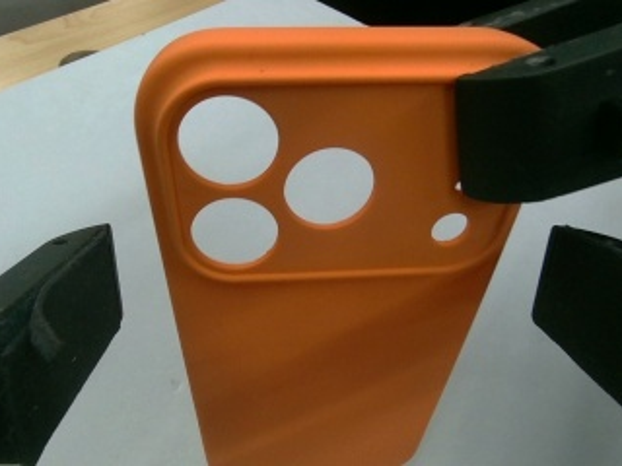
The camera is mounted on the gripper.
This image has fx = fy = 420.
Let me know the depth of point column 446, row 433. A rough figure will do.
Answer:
about 21 cm
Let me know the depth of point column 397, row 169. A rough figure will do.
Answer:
about 8 cm
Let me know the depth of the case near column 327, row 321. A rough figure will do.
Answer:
about 9 cm
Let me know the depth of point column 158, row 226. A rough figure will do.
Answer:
about 7 cm
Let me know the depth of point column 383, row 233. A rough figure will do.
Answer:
about 9 cm
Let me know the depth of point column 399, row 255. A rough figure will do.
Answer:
about 9 cm
